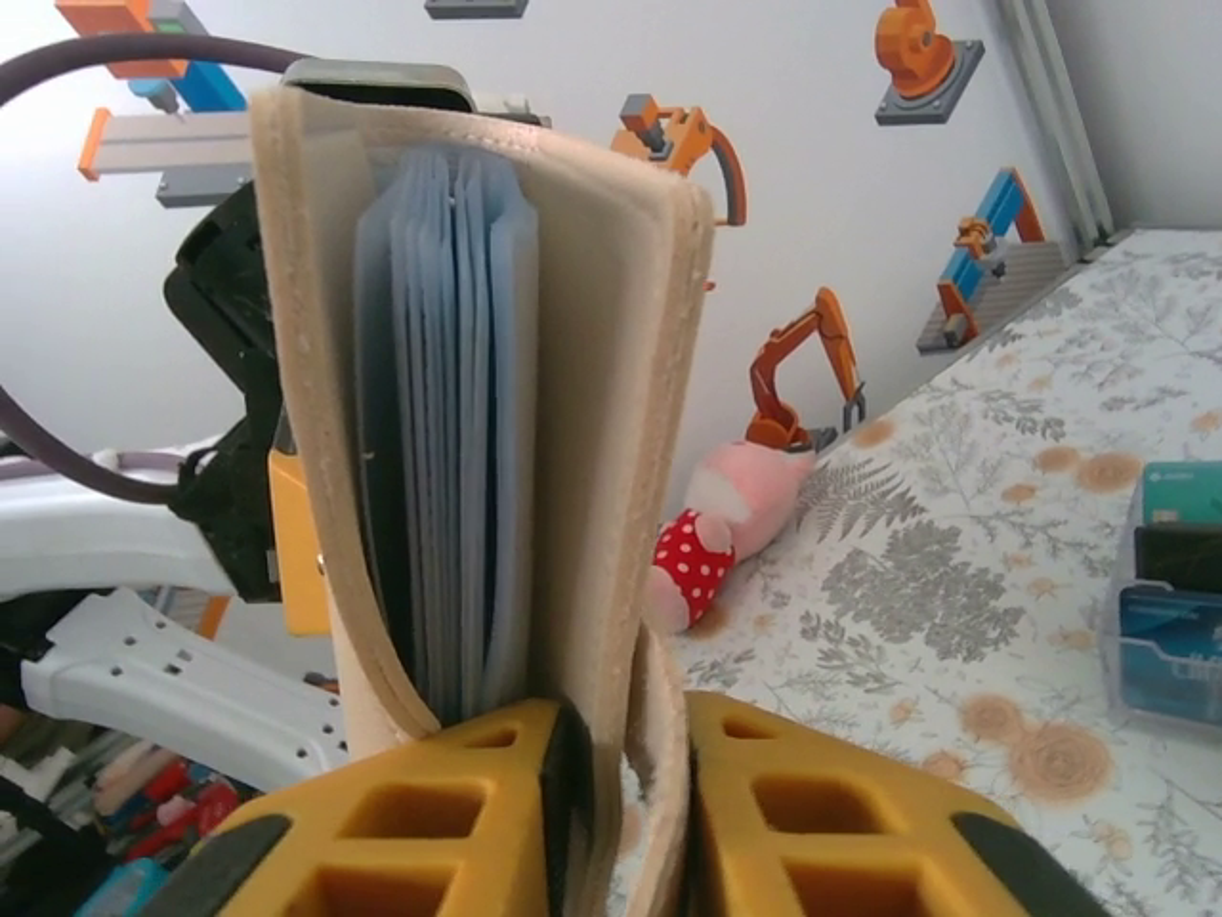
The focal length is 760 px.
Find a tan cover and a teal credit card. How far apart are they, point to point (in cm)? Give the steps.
Tan cover: at (625, 228), depth ≈ 6.3 cm
Teal credit card: at (1180, 491), depth ≈ 38.4 cm
Offset in the image plane ≈ 29.4 cm
Depth offset = 38.4 − 6.3 = 32.1 cm
Straight-line distance = √(offset in the image plane² + depth offset²) = √(29.4² + 32.1²) = 43.5 cm
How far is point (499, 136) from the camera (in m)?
0.08
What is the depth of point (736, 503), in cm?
60.8
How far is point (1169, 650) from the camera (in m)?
0.35
